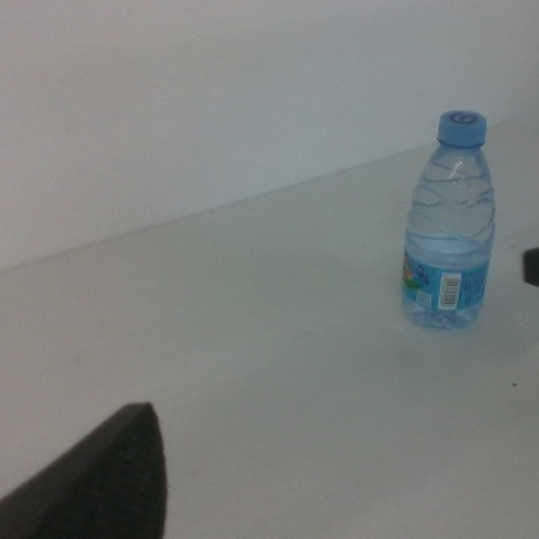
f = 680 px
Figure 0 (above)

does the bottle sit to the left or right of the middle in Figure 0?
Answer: right
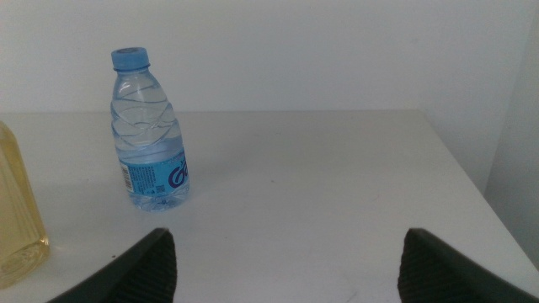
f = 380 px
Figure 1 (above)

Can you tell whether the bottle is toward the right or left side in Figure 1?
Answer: left
